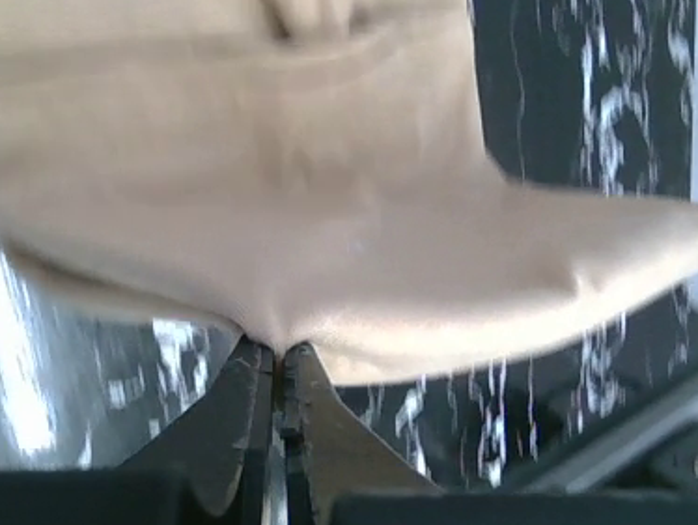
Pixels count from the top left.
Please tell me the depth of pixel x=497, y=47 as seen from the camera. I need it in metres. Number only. 0.39
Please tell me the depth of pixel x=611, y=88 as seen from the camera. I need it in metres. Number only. 0.46
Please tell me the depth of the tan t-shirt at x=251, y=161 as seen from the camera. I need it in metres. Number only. 0.29
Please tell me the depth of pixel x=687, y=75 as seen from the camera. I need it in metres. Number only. 0.51
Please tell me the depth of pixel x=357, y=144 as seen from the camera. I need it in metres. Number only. 0.32
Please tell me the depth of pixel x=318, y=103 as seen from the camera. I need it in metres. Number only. 0.31
